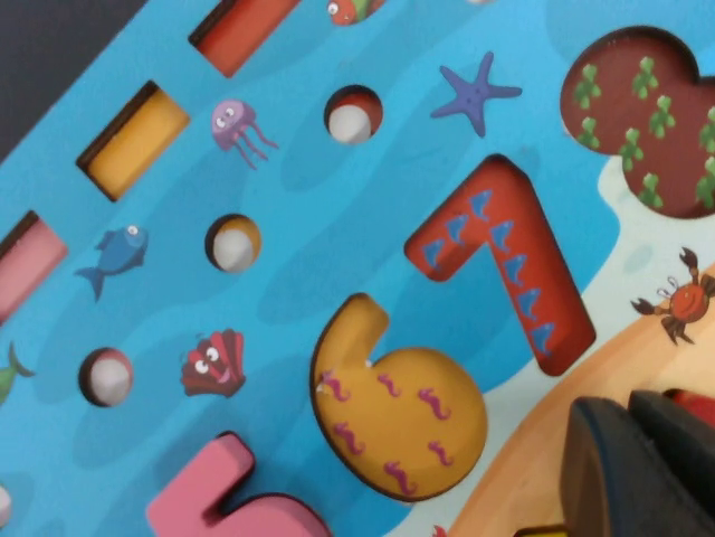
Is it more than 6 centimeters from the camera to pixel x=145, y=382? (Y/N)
Y

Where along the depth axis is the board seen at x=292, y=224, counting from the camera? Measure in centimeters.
About 13.9 centimeters.

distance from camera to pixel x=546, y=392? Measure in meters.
It's about 0.127 meters away.

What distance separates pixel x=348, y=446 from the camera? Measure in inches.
I'd say 5.3 inches.

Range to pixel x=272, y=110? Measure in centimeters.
Close to 14.2 centimeters.

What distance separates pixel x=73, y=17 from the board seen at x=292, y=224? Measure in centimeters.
Best guess: 8.0 centimeters.

